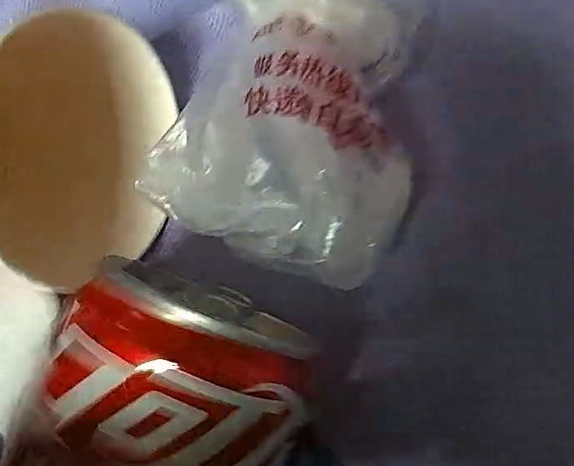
am i right that the spot at pixel [430, 251] is further from camera than the spot at pixel [40, 449]
Options: No | Yes
=> Yes
Judge whether the spot at pixel [26, 68] lies more than 0.3 m away from the camera.
Options: No | Yes
=> No
Less than 0.2 m between the lens and the spot at pixel [327, 331]?
Options: No | Yes
=> Yes
how far away is the spot at pixel [40, 449] from the spot at pixel [108, 146]
Options: 0.050 m | 0.031 m | 0.081 m
=> 0.081 m
Quick one: depth of the spot at pixel [86, 160]?
Options: 0.061 m | 0.126 m
=> 0.126 m
Estimate the real-world distance between the spot at pixel [430, 251] and the spot at pixel [86, 160].
Options: 0.046 m | 0.012 m | 0.091 m | 0.023 m
=> 0.091 m
